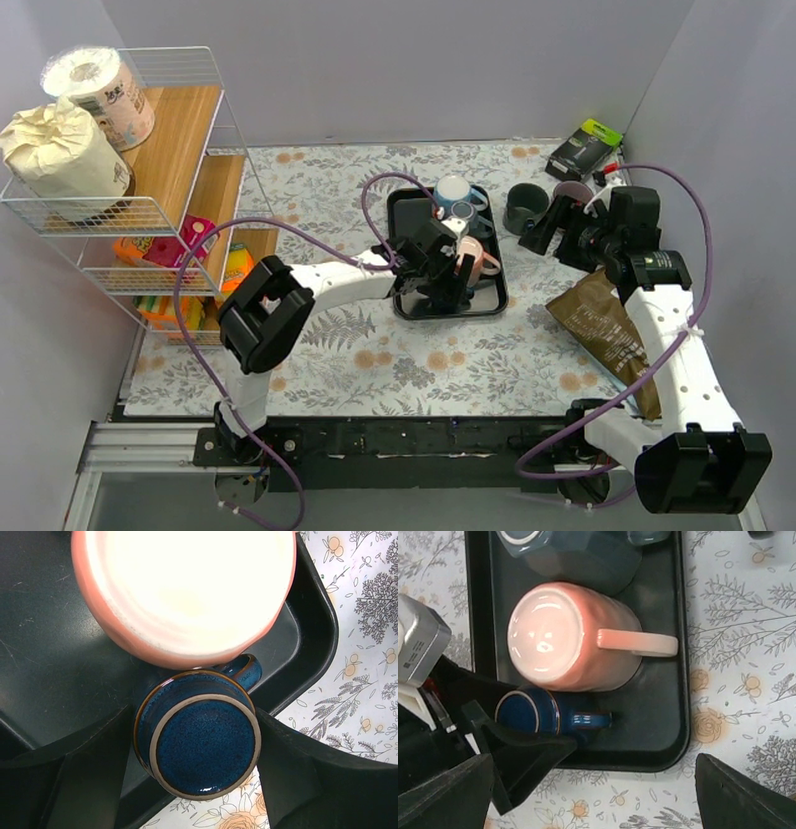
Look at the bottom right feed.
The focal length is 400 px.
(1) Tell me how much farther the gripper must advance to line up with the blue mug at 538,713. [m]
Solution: 0.122
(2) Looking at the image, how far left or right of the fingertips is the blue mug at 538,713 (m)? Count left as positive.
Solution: +0.046
